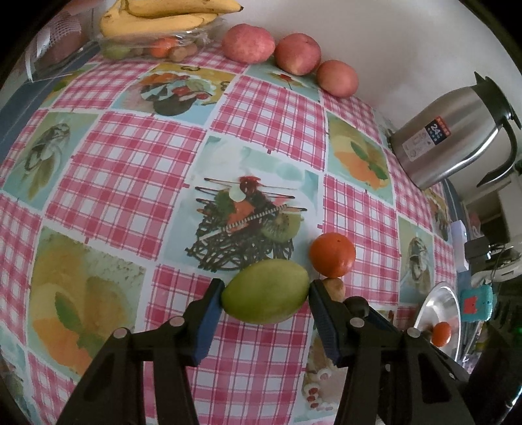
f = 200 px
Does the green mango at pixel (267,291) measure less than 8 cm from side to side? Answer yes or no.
Yes

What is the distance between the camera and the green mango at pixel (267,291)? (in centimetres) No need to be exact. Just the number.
10

